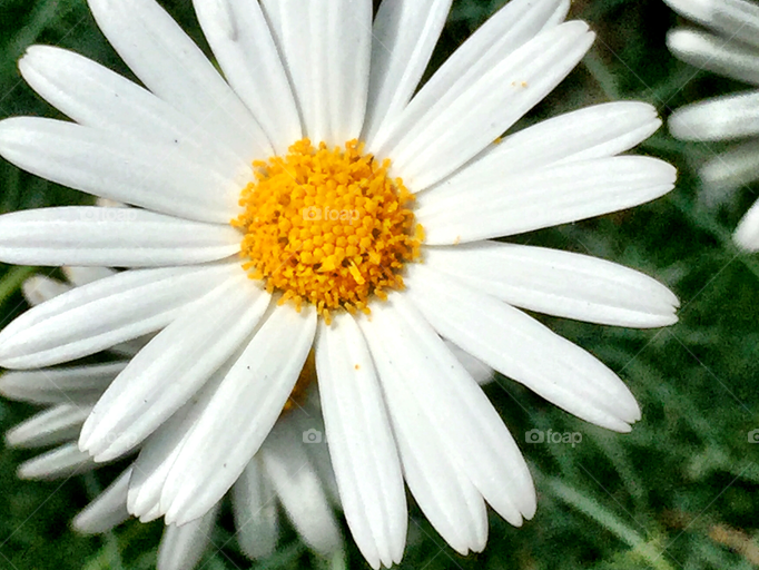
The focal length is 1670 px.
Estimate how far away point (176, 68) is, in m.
0.130
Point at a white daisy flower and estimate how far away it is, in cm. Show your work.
Pixel: (327, 224)
Edge pixels: (21, 68), (661, 324)
Size in the image = sqrt((661 - 21)^2 + (324 - 68)^2) = 689 px
True size: about 5.3 cm
Distance = focal length * true size / size in the image = 1670 * 5.3 / 689 = 12.8 cm
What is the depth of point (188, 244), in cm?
13.1
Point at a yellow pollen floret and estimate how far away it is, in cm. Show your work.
Pixel: (327, 227)
Edge pixels: (240, 198), (416, 256)
Size in the image = sqrt((416 - 240)^2 + (256 - 198)^2) = 185 px
True size: about 1.5 cm
Distance = focal length * true size / size in the image = 1670 * 1.5 / 185 = 13.5 cm
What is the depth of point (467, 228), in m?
0.131
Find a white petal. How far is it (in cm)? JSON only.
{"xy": [101, 238], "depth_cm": 12.6}
